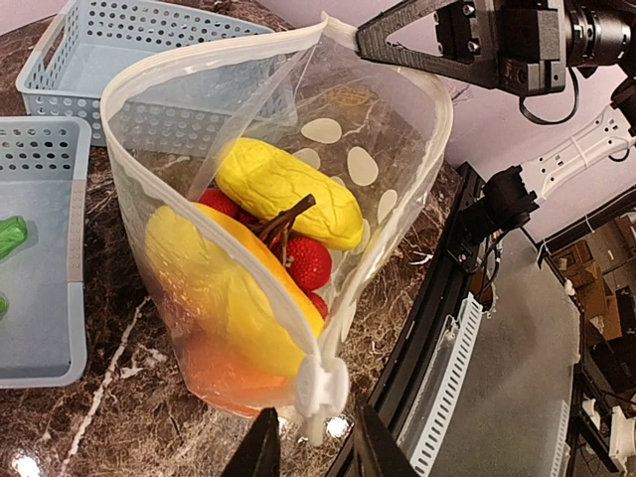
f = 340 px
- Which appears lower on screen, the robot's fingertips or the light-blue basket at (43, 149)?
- The robot's fingertips
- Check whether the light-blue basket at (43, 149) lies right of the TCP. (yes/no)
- No
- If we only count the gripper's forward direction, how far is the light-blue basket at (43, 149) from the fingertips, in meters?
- Approximately 0.18 meters
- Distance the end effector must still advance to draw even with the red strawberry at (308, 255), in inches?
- Approximately 5 inches
